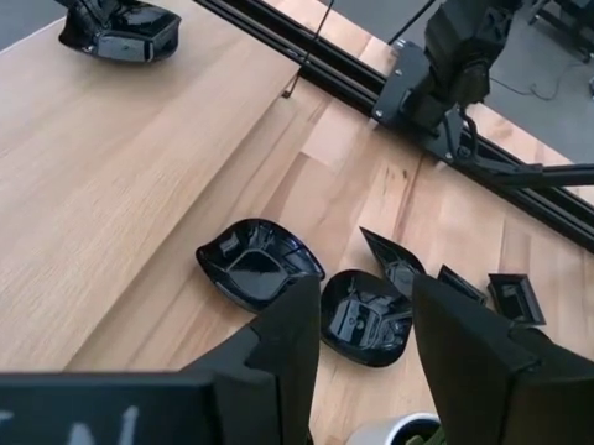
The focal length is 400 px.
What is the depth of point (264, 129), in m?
0.451
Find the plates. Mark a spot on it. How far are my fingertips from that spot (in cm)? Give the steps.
Where the fingertips would meet: at (369, 296), depth ≈ 11.0 cm
Plates: at (359, 328), depth ≈ 34.5 cm
Forward = object depth − fingertip depth = 34.5 − 11.0 = 23.5 cm
Right of the fingertips ≈ 1.3 cm
Down from the fingertips ≈ 6.8 cm
Straight-line distance = √(forward² + right² + down²) = √(23.5² + 1.3² + 6.8²) = 24.5 cm
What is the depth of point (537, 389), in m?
0.053
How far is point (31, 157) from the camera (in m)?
0.288
